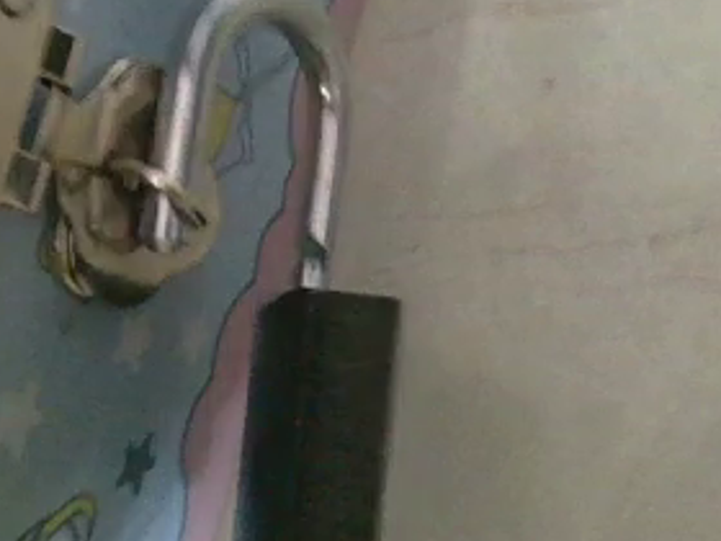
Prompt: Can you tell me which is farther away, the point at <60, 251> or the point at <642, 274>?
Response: point at <642, 274>

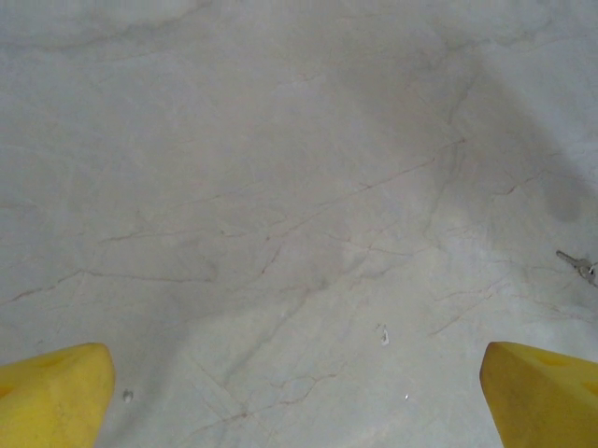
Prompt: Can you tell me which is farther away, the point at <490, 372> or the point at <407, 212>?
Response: point at <407, 212>

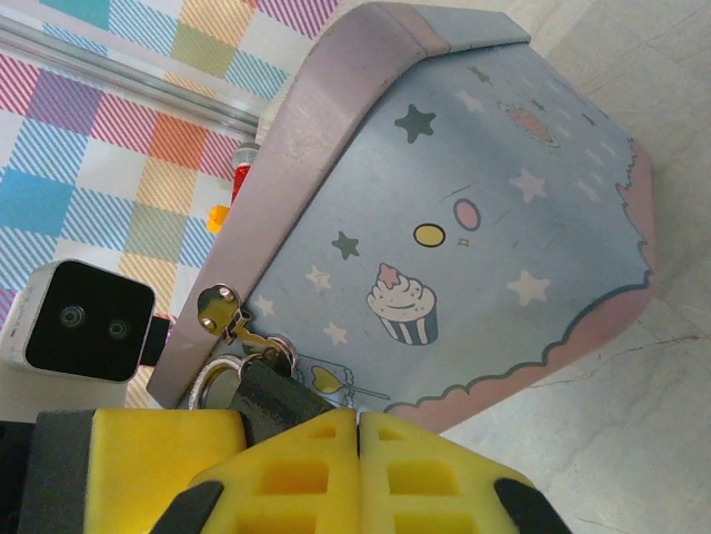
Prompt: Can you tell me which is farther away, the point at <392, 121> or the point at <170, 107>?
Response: point at <170, 107>

